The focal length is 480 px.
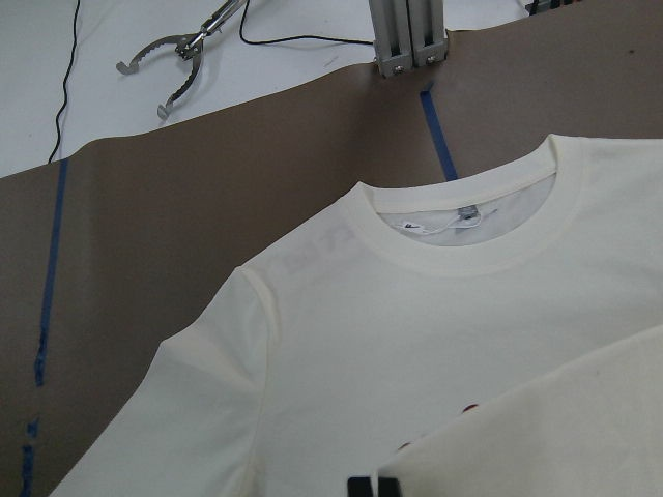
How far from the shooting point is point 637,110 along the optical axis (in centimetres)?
40.3

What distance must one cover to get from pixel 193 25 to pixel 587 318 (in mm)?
705

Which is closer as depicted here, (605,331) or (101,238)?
(605,331)

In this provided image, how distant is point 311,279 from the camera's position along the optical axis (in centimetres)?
40.5

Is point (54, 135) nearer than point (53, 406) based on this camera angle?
No

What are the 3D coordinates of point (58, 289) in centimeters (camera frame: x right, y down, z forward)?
(-26.7, 4.1, 46.6)

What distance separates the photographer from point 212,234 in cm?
45.1

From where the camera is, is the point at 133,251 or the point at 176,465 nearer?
the point at 176,465

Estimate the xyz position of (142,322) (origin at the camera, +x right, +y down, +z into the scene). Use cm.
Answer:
(-17.0, 6.8, 42.7)

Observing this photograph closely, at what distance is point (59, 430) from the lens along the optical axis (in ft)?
1.316

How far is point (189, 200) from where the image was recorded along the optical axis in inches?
18.72

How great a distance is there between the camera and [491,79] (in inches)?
17.76

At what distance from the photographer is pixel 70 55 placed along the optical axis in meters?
0.804

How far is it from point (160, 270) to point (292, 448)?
0.677 feet

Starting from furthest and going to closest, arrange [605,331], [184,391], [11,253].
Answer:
[11,253]
[184,391]
[605,331]

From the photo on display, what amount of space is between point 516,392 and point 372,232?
0.751 ft

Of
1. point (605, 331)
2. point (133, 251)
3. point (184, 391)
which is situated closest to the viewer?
point (605, 331)

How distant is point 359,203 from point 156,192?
8.48 inches

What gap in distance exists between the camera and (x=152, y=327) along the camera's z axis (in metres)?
0.423

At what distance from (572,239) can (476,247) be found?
7.1 cm

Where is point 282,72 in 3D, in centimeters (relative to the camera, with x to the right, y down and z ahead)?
(-7.1, -24.3, 67.0)

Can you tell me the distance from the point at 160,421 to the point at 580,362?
1.031 feet

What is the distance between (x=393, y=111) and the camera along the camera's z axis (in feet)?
1.516
